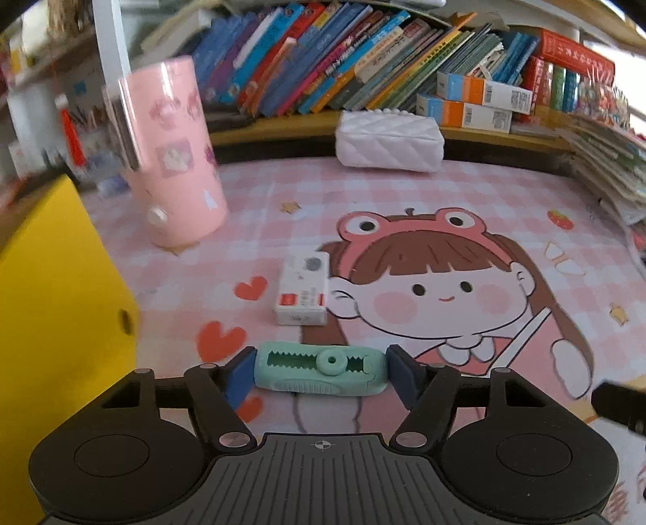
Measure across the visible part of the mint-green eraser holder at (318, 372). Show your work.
Actual span ≈ 2.5 cm
Opposite edges: (319, 394), (322, 345)
Span in the image = √((322 - 319)² + (394 - 345)²) = 49 px
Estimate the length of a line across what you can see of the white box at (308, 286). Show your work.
Actual span ≈ 3.3 cm
Opposite edges: (277, 284), (329, 288)
Span in the image = √((329 - 277)² + (288 - 284)²) = 52 px
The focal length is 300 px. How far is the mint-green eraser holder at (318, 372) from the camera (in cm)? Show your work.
Distance from the camera = focal length · actual span / span in the image = 300 · 2.5 / 49 = 15.3 cm
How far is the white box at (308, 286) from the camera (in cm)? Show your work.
Distance from the camera = focal length · actual span / span in the image = 300 · 3.3 / 52 = 19.0 cm
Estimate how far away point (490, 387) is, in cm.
7.7
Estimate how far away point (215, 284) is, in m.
0.217
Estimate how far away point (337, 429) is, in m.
0.138
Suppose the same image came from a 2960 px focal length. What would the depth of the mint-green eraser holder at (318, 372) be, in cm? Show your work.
Distance from the camera = focal length · actual span / span in the image = 2960 · 2.5 / 49 = 151.0 cm
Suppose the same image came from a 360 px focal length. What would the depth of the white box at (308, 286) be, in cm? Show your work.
Distance from the camera = focal length · actual span / span in the image = 360 · 3.3 / 52 = 22.8 cm
